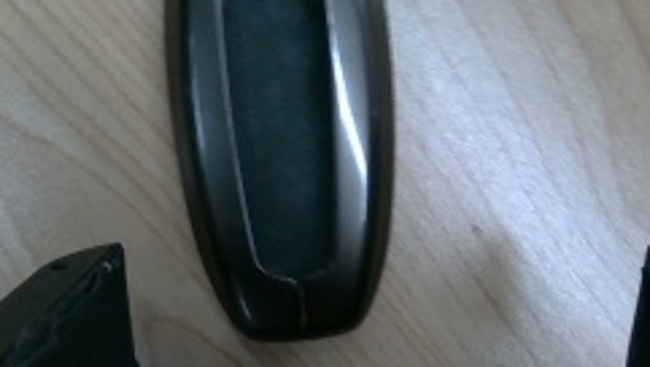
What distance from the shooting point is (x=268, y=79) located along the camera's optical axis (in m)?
0.109

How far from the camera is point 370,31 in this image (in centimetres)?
10.8

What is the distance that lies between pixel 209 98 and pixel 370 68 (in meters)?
0.029

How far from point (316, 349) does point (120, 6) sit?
8.2cm

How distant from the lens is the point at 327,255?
0.351 ft

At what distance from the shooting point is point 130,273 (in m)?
0.123

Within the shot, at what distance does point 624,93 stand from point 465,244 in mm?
47

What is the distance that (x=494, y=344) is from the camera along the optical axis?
0.124 m

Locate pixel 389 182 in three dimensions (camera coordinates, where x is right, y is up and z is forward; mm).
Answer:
(12, 0, 110)

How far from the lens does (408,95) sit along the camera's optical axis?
0.411ft

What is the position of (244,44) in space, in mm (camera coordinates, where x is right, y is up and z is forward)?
(-15, 25, 110)

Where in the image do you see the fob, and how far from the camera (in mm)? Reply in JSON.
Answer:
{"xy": [281, 117], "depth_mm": 109}

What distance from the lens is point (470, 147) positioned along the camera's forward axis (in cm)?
12.5

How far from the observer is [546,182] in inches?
4.94

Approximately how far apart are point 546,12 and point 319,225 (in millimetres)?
67
